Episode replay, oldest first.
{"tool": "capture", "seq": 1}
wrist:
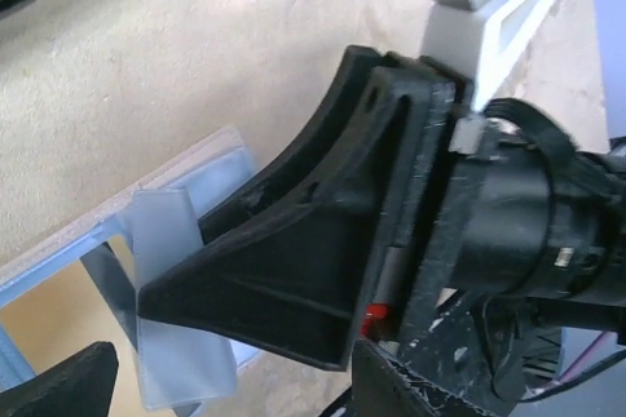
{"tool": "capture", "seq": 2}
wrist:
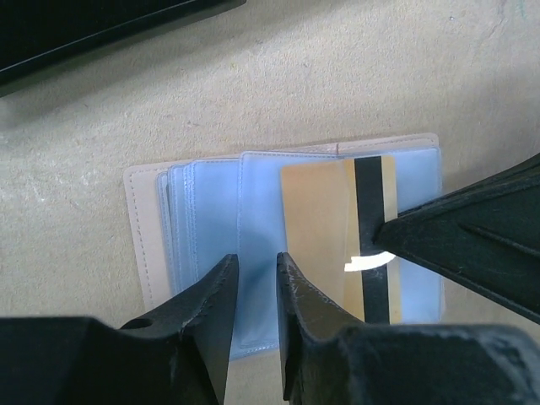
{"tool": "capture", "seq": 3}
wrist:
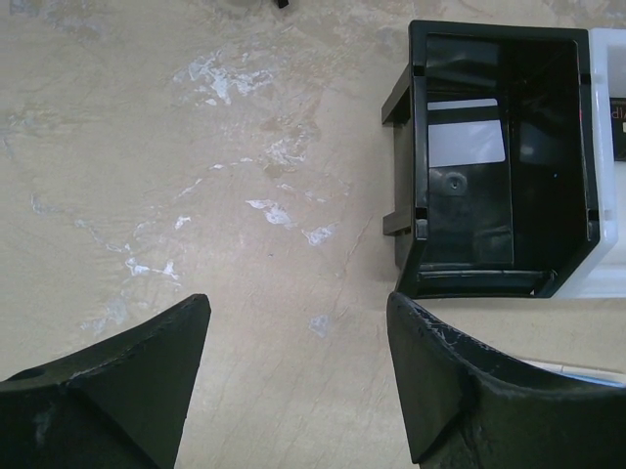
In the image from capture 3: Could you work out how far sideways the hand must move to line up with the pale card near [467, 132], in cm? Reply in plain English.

About 13.2 cm to the right, I think.

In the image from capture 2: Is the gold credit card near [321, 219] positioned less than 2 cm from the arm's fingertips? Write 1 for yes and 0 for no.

0

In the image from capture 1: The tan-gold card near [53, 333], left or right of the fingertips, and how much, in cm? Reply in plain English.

Probably 7.1 cm to the left.

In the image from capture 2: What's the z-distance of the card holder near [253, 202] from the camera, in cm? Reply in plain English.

About 15.3 cm.

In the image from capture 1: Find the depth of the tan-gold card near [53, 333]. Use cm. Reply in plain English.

I'd say 19.2 cm.

